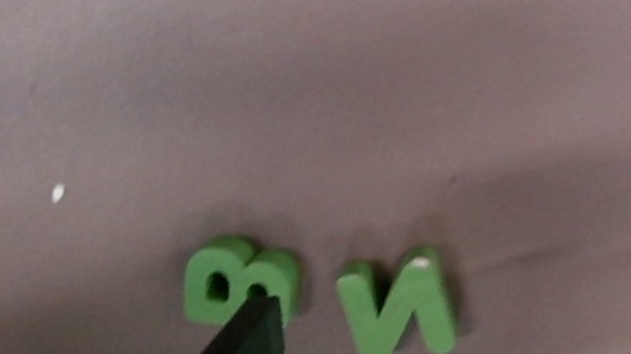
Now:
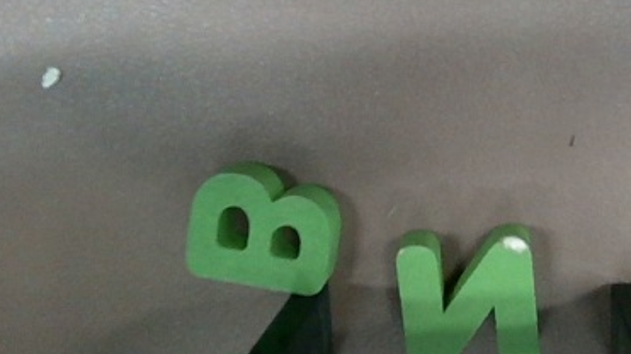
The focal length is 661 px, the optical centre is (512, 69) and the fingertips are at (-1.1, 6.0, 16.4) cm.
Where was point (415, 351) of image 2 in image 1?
[363, 348]
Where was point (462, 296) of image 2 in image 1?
[389, 304]
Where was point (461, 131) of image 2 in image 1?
[372, 185]
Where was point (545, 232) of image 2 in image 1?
[447, 246]
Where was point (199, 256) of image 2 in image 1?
[195, 307]
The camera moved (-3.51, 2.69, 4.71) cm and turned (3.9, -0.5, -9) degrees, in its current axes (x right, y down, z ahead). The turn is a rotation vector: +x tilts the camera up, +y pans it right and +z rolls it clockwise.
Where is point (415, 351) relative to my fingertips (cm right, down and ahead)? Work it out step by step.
In image 1: (363, 348)
Lens distortion: small
With the camera's turn undone = (363, 348) rotated by (-3.9, 0.5, 9) degrees = (318, 374)
Shift in x = 318 - 415 = -97 px
Pixels from centre = 318 - 512 = -194 px
Depth = (focal length * move right - pixels from centre * move ahead) / shift = (661 * (-3.51) - (-194) * 4.71) / (-97) = (-2320.11 - (-913.74)) / (-97) = -1406.37 / (-97) = 14.5 cm
Right of the camera = (x - centre x) * depth / focal length = (415 - 512) * 14.5 / 661 = -2.1 cm
Down from the camera = (y - centre y) * depth / focal length = (351 - 69) * 14.5 / 661 = 6.2 cm
From the fingertips = (right, down, depth) - fingertips = (-2.1, 6.2, 14.5) - (-1.1, 6.0, 16.4) = (-1.0, 0.2, -1.9) cm
Between the fingers? yes
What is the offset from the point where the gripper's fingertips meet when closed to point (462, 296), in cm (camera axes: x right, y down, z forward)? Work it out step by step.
In image 1: (389, 304)
Lens distortion: small
With the camera's turn undone = (389, 304) rotated by (-3.9, 0.5, 9) degrees = (352, 333)
Shift in x = 352 - 462 = -110 px
Pixels from centre = 352 - 512 = -160 px
Depth = (focal length * move right - pixels from centre * move ahead) / shift = (661 * (-3.51) - (-160) * 4.71) / (-110) = (-2320.11 - (-753.6)) / (-110) = -1566.51 / (-110) = 14.2 cm
Right of the camera = (x - centre x) * depth / focal length = (462 - 512) * 14.2 / 661 = -1.1 cm
Down from the camera = (y - centre y) * depth / focal length = (296 - 69) * 14.2 / 661 = 4.9 cm
From the fingertips = (right, down, depth) - fingertips = (-1.1, 4.9, 14.2) - (-1.1, 6.0, 16.4) = (0.0, -1.1, -2.2) cm
Between the fingers? maybe
